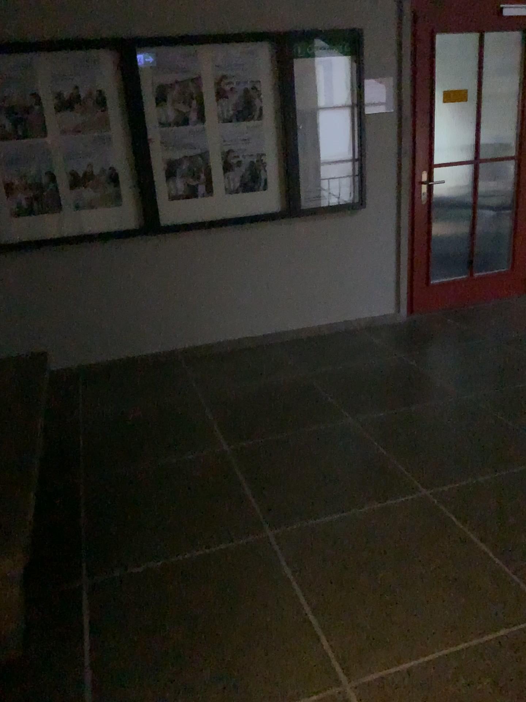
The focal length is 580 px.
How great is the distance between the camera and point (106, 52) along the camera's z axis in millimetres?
3379

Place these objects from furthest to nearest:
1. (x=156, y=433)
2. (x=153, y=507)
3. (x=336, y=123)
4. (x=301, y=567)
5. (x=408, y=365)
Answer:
(x=336, y=123) > (x=408, y=365) > (x=156, y=433) > (x=153, y=507) > (x=301, y=567)

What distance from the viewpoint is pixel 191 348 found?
161 inches

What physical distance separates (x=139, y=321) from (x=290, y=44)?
2.02m

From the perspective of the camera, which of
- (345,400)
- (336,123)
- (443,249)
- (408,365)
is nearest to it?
(345,400)

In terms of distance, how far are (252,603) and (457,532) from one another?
801 millimetres

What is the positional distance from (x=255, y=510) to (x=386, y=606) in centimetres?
69

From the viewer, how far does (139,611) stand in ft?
6.15

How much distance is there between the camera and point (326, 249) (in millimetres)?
4168

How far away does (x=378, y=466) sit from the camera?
8.49ft

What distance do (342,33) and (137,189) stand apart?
167 centimetres

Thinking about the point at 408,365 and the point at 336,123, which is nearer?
the point at 408,365

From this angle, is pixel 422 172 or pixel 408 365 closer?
pixel 408 365

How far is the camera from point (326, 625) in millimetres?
1755

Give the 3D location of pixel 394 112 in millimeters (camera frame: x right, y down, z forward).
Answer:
(913, -1588, 4004)

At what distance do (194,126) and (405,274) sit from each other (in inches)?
74.2

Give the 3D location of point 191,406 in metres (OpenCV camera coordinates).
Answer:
(-0.40, 0.36, 3.33)

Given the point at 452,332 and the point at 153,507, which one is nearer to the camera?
the point at 153,507

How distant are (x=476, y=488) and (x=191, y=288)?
231 cm

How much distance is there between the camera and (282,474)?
101 inches

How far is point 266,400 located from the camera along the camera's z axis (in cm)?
332

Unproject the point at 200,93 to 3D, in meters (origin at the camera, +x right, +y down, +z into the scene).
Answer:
(-0.38, -1.55, 3.60)

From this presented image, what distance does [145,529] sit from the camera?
2.28 meters
